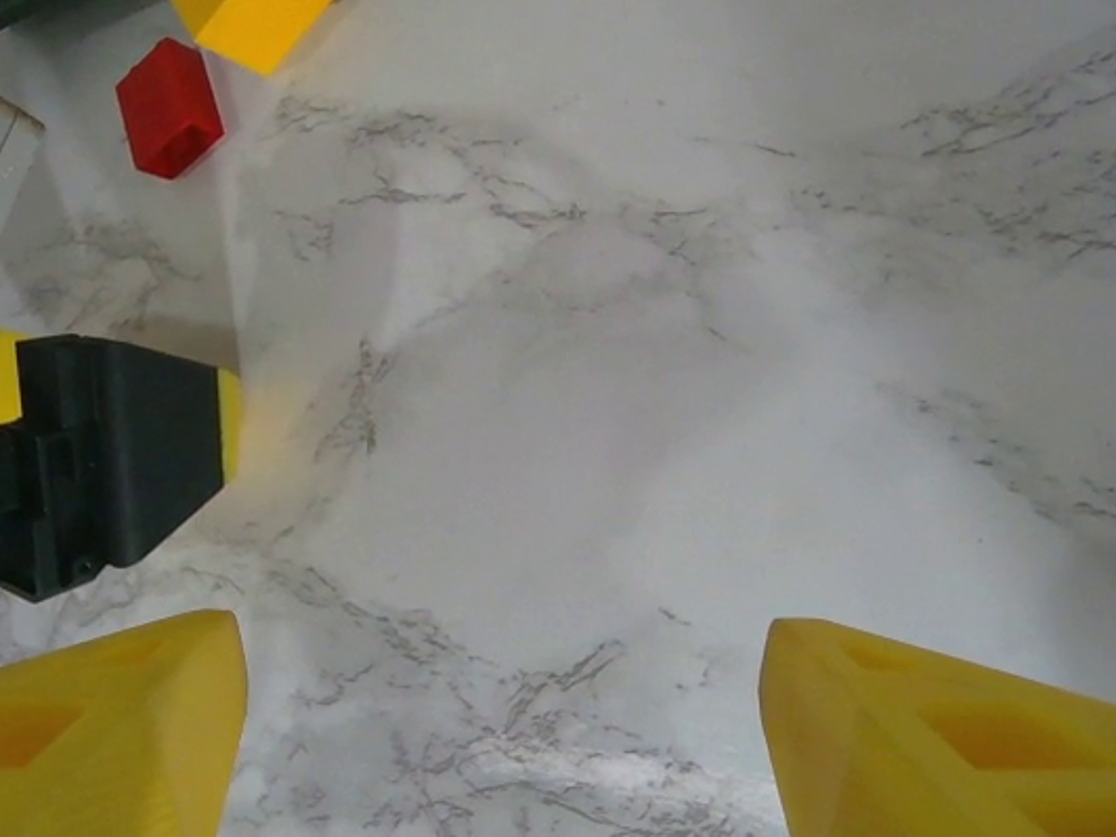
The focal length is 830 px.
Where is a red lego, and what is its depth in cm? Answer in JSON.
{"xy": [170, 105], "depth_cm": 28.7}
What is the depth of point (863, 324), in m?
0.181
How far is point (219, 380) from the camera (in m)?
0.237
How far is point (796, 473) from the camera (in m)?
0.185
